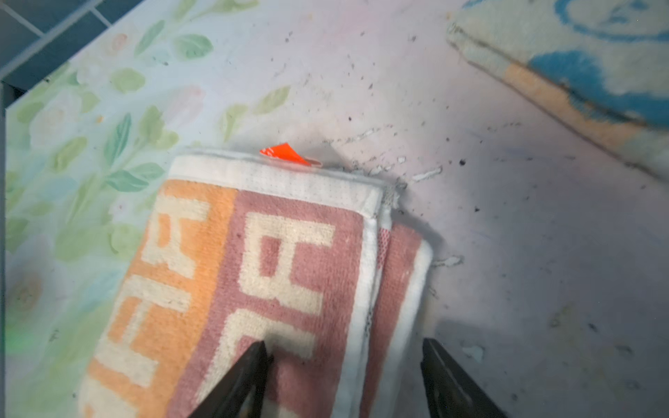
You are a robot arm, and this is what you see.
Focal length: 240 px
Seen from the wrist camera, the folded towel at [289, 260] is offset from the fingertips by two centimetres to the left.
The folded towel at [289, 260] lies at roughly ten centimetres from the camera.
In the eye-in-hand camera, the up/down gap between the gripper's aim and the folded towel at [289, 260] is three centimetres up.
